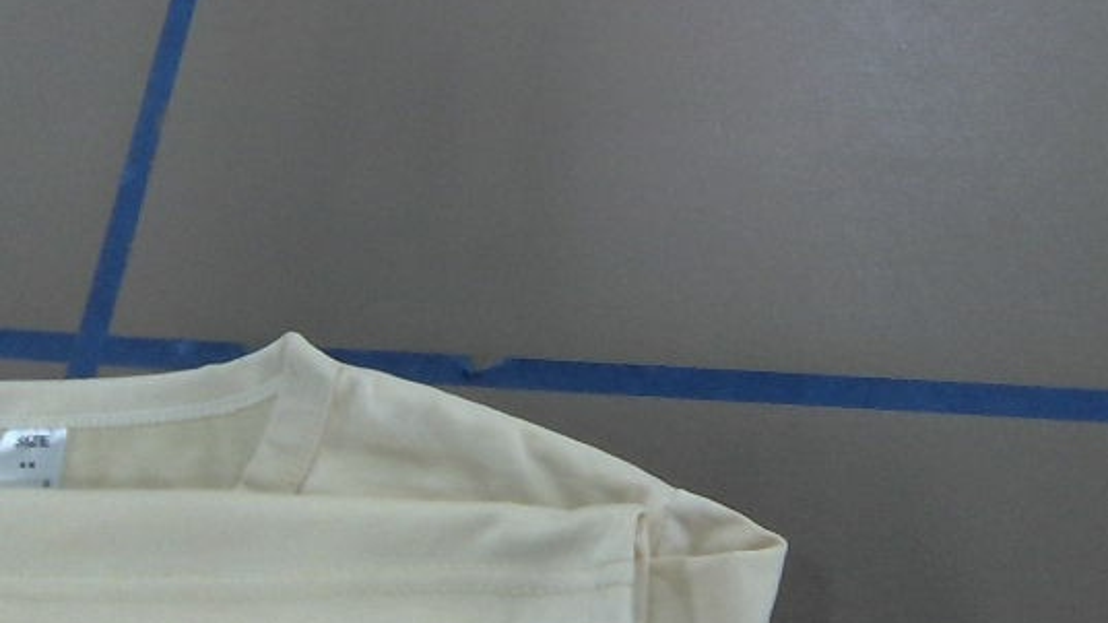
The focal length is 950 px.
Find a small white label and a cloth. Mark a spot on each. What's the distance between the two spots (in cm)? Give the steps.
Small white label: at (29, 450), depth: about 29.8 cm
Cloth: at (281, 512), depth: about 29.0 cm
Offset across the image: about 8.4 cm
Depth offset = 29.8 - 29.0 = 0.8 cm
Straight-line distance = sqrt(offset across the image^2 + depth offset^2) = sqrt(8.4^2 + 0.8^2) = 8.4 cm
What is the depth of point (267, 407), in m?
0.30
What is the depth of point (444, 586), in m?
0.28
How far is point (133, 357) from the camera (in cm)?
31.1
